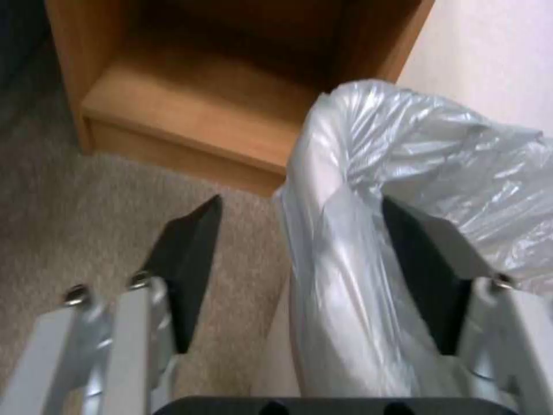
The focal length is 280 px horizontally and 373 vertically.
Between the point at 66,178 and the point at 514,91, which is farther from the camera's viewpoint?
the point at 514,91

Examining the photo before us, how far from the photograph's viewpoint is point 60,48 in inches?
12.72

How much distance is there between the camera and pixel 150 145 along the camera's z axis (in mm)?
400

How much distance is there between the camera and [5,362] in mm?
267

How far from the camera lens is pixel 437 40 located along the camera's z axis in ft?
2.00

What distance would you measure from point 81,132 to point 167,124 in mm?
119

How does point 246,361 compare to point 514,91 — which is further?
point 514,91

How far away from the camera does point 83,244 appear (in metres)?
0.34

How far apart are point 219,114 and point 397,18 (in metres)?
0.26

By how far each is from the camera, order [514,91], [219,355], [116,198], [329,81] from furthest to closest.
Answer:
1. [514,91]
2. [329,81]
3. [116,198]
4. [219,355]

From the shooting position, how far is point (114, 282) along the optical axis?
1.081 feet

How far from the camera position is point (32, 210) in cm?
34.1

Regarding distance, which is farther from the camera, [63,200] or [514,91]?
[514,91]

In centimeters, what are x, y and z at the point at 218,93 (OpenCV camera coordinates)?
(-9.5, -13.7, 45.1)

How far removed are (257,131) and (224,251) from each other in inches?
5.78

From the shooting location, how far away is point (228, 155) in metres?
0.40

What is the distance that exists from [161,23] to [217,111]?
196mm

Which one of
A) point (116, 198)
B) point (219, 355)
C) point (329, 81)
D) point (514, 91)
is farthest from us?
point (514, 91)

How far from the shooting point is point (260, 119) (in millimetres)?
447

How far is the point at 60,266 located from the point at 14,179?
119mm

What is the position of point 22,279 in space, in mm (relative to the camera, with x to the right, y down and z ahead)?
(-280, 60, 304)

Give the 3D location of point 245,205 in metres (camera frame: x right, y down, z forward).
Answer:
(-0.050, -0.001, 0.431)

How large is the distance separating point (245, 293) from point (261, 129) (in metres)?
0.19
